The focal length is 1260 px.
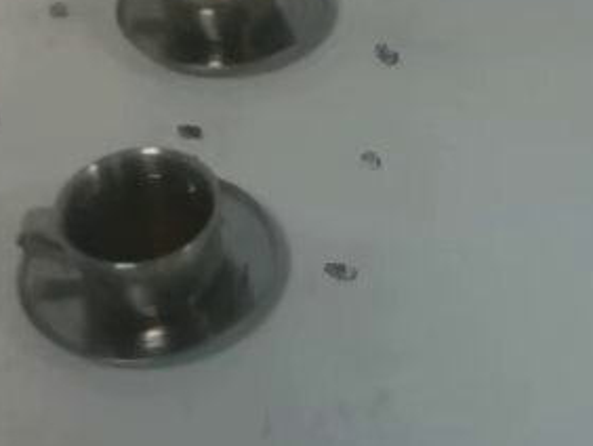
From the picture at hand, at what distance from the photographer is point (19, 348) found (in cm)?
46.9

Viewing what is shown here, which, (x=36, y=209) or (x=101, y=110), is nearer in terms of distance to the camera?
(x=36, y=209)

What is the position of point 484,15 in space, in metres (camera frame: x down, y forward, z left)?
(-0.095, 0.585, -0.086)

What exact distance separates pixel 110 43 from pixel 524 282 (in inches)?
9.10

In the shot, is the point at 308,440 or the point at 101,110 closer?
the point at 308,440

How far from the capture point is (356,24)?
58.8 centimetres

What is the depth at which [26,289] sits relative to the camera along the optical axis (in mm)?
478

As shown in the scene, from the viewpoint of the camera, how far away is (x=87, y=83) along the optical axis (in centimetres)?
57.3

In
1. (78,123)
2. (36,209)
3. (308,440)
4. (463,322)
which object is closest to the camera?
(308,440)

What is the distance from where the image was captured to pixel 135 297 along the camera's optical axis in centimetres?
45.0

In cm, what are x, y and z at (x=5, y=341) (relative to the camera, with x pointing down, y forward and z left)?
(4.3, 47.2, 10.4)

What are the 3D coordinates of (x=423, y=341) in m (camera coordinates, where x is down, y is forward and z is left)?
(0.043, 0.454, -0.046)

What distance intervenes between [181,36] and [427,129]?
0.120 m

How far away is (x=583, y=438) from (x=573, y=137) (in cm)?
15.2

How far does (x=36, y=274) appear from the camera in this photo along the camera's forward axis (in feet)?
1.572

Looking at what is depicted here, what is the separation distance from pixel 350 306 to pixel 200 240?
0.063 meters

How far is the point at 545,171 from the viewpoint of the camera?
1.673 feet

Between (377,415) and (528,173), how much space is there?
134 mm

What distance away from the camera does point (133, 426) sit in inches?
17.34

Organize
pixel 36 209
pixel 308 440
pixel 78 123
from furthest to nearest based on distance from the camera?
pixel 78 123
pixel 36 209
pixel 308 440

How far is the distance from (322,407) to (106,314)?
8.5 cm

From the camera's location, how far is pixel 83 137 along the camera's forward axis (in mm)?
548

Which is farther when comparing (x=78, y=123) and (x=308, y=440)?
(x=78, y=123)
